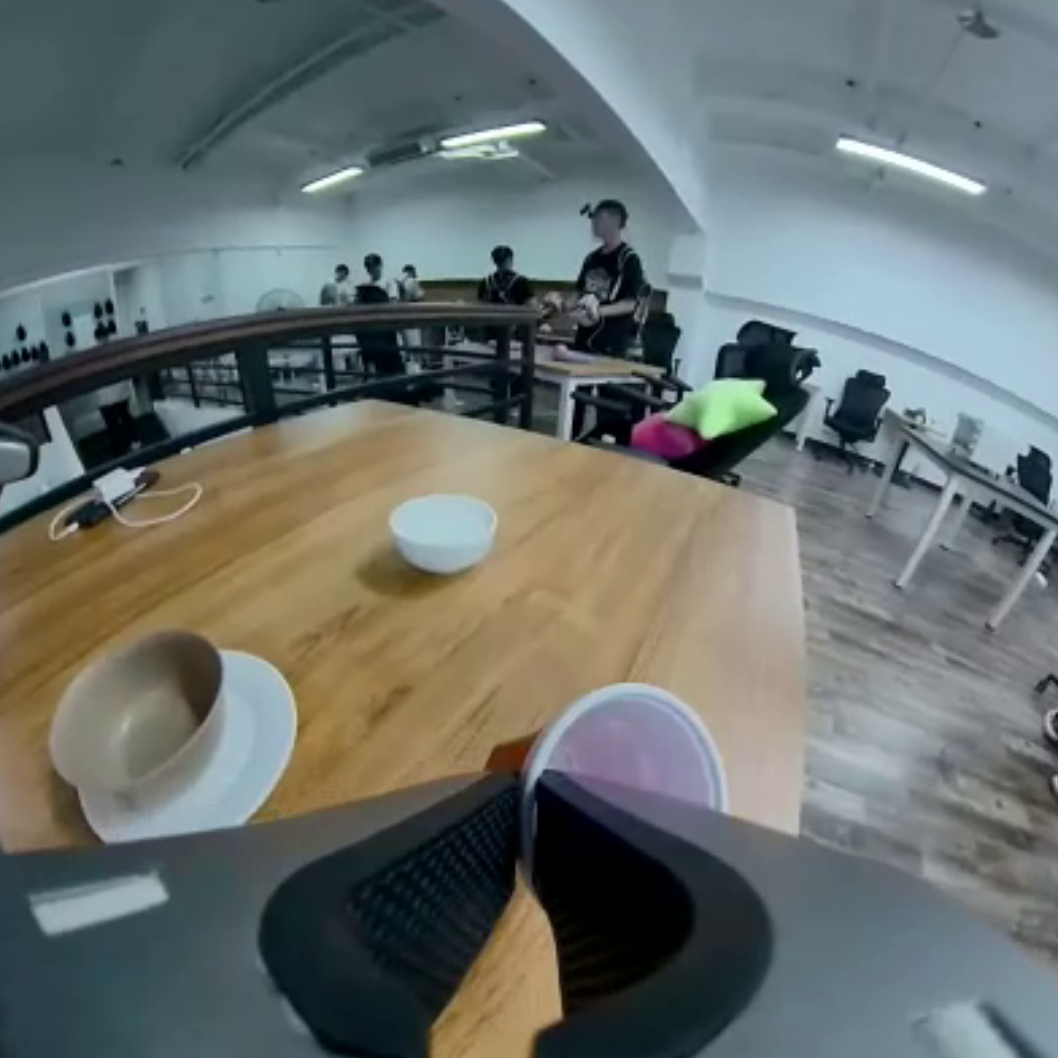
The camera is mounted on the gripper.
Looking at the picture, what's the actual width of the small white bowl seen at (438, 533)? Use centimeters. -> 9.9 centimeters
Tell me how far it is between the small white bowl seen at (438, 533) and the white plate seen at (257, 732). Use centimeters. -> 24.9 centimeters
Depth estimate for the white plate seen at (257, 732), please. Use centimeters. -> 21.8 centimeters
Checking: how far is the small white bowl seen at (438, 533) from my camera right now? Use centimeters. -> 40.5 centimeters
